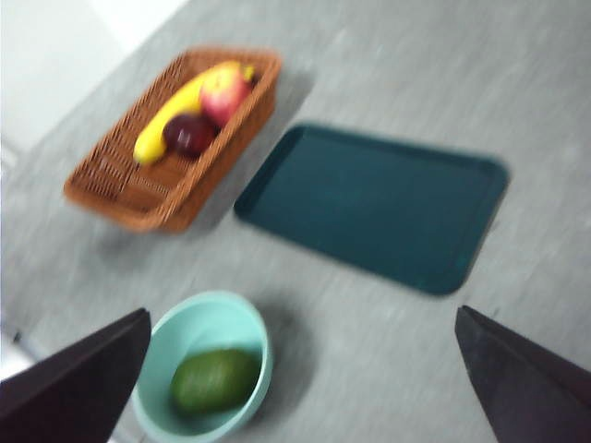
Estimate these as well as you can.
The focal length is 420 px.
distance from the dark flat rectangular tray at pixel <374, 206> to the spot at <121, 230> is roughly 0.325 metres
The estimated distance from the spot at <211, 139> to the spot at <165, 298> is 0.200 metres.
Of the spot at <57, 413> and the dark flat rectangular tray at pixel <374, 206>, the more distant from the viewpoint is the dark flat rectangular tray at pixel <374, 206>.
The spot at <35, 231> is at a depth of 0.589 metres.
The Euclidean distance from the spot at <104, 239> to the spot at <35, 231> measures 0.133 metres.
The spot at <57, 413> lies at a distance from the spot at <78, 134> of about 0.725 metres.
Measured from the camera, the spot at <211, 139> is 0.519 metres away.
